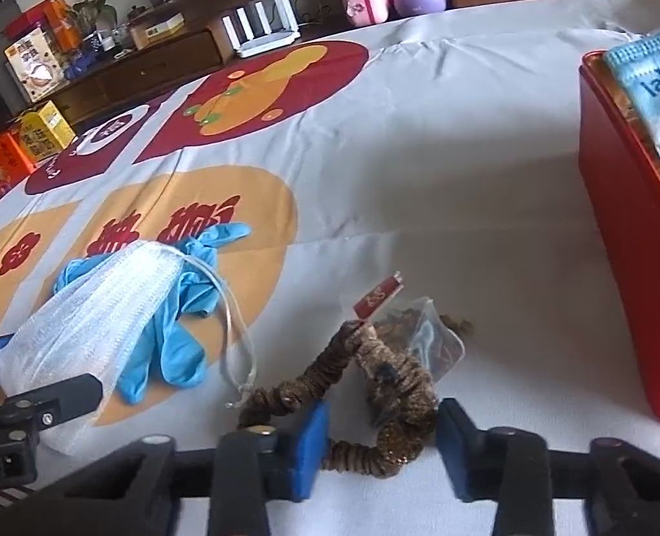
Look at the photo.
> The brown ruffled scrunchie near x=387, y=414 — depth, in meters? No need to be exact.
0.13 meters
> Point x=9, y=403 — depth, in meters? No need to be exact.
0.16 meters
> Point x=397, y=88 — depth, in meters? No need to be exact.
0.37 meters
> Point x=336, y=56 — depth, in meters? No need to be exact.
0.47 meters
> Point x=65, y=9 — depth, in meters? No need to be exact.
1.81 meters
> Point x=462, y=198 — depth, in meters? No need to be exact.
0.25 meters
